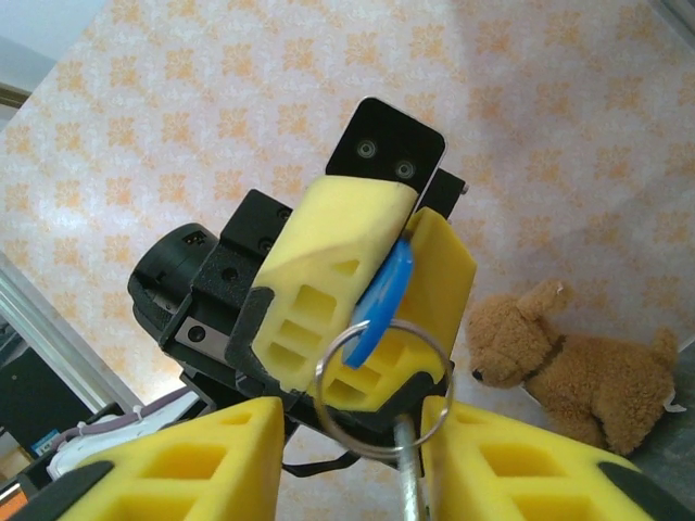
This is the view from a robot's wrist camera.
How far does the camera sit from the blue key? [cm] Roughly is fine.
7cm
